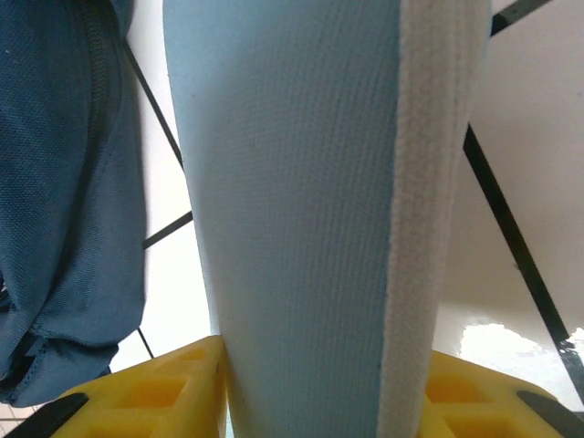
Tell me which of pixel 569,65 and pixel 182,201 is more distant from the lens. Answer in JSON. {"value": "pixel 182,201"}
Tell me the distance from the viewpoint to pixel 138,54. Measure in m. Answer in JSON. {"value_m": 0.146}
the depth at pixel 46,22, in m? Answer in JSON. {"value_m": 0.116}
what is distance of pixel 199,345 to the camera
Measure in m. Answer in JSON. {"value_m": 0.084}
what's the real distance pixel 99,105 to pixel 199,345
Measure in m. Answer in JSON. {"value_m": 0.107}
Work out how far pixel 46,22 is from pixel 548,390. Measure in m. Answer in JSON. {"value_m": 0.187}
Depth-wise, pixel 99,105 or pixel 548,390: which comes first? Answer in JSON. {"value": "pixel 548,390"}
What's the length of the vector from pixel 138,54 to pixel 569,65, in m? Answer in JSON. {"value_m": 0.145}
